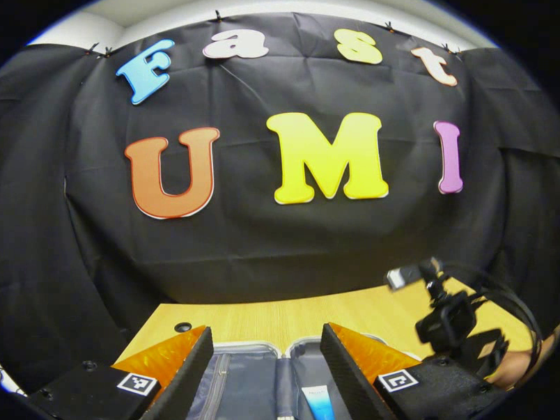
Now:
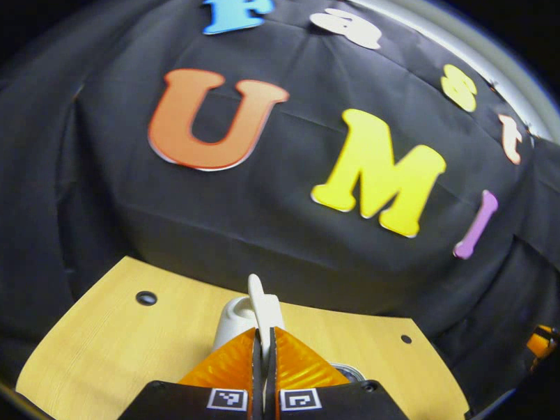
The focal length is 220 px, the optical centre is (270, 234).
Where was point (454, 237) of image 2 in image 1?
[432, 177]
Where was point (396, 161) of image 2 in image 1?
[331, 139]
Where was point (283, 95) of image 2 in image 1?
[216, 132]
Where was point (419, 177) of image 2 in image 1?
[361, 143]
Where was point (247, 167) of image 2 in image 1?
[217, 199]
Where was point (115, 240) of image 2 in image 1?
[150, 294]
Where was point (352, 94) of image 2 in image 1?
[266, 104]
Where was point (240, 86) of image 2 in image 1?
[181, 139]
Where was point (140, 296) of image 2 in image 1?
[177, 328]
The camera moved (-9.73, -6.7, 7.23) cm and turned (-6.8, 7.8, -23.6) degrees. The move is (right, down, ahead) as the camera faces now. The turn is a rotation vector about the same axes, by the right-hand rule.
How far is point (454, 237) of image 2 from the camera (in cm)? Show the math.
Same point in image 1: (432, 177)
Lens distortion: too large to triangulate
Estimated depth ≈ 52.0 cm
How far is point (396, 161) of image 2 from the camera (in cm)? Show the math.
Same point in image 1: (331, 139)
Lens distortion: too large to triangulate
Estimated depth ≈ 44.0 cm
